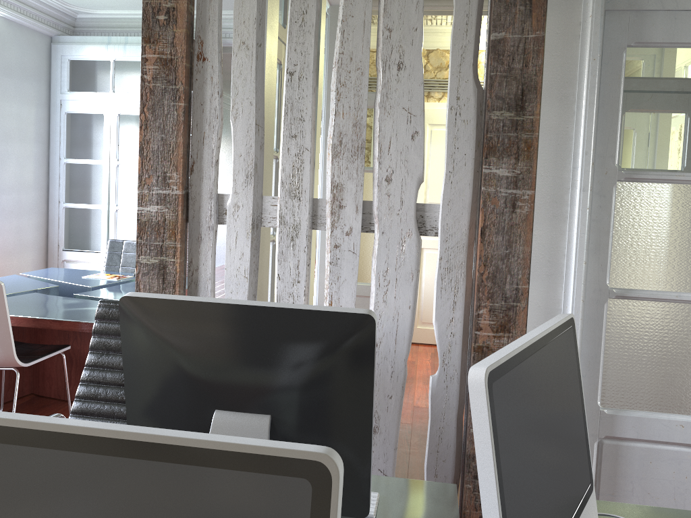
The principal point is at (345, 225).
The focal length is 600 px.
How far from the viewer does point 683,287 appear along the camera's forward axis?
2.07m

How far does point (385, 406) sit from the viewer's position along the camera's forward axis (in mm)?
2224

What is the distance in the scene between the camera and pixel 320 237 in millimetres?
4499

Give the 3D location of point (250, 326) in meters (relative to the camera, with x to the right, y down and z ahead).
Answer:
(-0.17, 0.18, 1.08)

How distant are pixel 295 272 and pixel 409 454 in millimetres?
1590

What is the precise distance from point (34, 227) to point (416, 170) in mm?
4754

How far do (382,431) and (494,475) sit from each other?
5.18ft

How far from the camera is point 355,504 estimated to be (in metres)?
1.13

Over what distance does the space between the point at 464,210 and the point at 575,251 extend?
15.8 inches

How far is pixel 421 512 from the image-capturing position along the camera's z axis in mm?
1304

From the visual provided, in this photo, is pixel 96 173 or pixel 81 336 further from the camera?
pixel 96 173

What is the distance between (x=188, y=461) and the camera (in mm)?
490

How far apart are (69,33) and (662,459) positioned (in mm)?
6075

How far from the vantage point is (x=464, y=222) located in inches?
84.5

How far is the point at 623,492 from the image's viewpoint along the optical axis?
83.8 inches

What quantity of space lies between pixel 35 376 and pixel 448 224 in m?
3.14

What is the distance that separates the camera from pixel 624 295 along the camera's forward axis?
6.83 ft

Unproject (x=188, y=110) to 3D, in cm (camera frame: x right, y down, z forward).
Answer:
(-60, -44, 227)

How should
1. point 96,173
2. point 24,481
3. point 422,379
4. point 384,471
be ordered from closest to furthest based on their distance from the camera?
1. point 24,481
2. point 384,471
3. point 422,379
4. point 96,173

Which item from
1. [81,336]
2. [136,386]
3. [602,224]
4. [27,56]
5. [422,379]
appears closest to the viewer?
[136,386]

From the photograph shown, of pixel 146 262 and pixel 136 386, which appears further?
pixel 146 262

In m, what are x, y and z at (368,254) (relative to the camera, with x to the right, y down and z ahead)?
(0.18, 0.22, 4.57)

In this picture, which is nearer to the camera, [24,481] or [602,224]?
[24,481]
